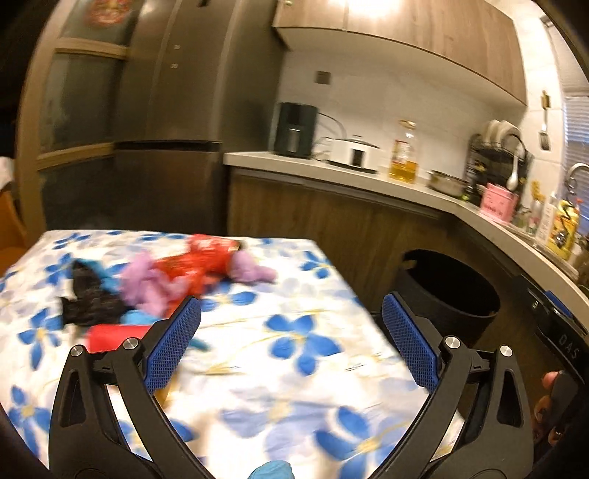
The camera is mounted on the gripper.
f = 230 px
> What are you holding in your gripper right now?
Nothing, it's open and empty.
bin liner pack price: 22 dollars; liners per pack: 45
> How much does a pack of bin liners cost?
A pack of bin liners costs 22 dollars.
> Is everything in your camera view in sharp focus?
No, the image is bright enough but somewhat soft, with the background slightly blurred.
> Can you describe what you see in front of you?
I see a kitchen with a blue-flowered tablecloth holding a pile of crumpled colorful items, a black bin beside it, and a counter with small appliances and dishes behind.
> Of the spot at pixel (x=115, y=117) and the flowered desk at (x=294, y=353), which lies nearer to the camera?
the flowered desk at (x=294, y=353)
